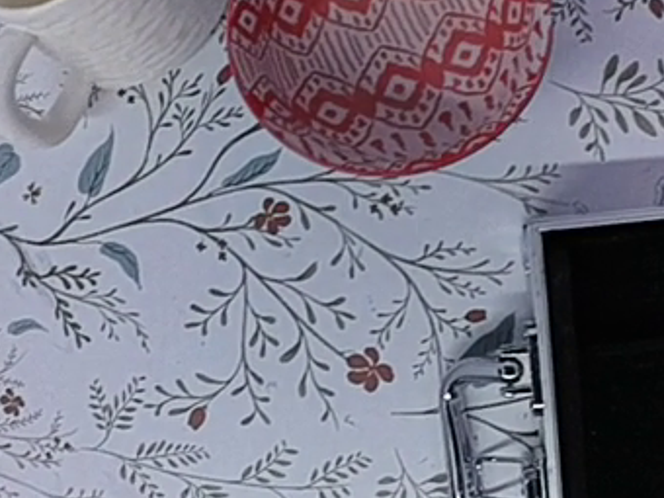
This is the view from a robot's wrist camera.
Which one is less deep in the scene, pixel (x=69, y=24) or pixel (x=75, y=274)? Pixel (x=69, y=24).
Please determine whether pixel (x=641, y=229) is closer to the camera than pixel (x=168, y=227). Yes.
Distance between pixel (x=168, y=227) and pixel (x=69, y=24) please
Report lengths in inches. Approximately 3.9 in.
